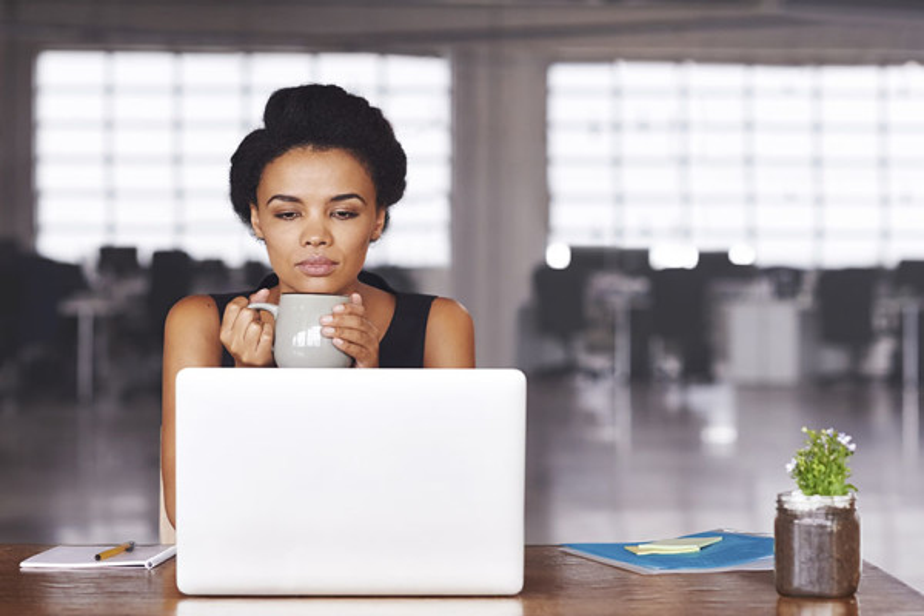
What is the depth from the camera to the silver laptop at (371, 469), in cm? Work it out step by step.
Opposite edges: (175, 482), (524, 482)
Actual span across the view ~ 34.1 cm
Apparent span = 524 - 175 = 349 px
Focal length ~ 2080 px
Distance from the camera = focal length * actual span / apparent span = 2080 * 34.1 / 349 = 203.2 cm
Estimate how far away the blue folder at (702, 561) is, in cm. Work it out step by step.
Opposite edges: (561, 549), (774, 543)
Actual span across the view ~ 23.5 cm
Apparent span = sqrt((774 - 561)**2 + (549 - 543)**2) = 213 px
Distance from the camera = focal length * actual span / apparent span = 2080 * 23.5 / 213 = 229.5 cm
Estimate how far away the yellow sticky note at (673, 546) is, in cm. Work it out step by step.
Opposite edges: (625, 547), (721, 540)
Actual span across the view ~ 10.8 cm
Apparent span = sqrt((721 - 625)**2 + (547 - 540)**2) = 96 px
Distance from the camera = focal length * actual span / apparent span = 2080 * 10.8 / 96 = 234.0 cm
